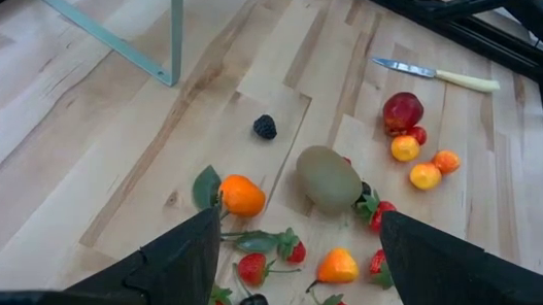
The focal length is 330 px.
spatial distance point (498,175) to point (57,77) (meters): 0.539
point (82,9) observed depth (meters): 0.398
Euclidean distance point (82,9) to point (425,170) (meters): 0.440
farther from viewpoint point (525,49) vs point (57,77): point (525,49)
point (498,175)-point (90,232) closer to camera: point (90,232)
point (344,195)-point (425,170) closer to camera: point (344,195)
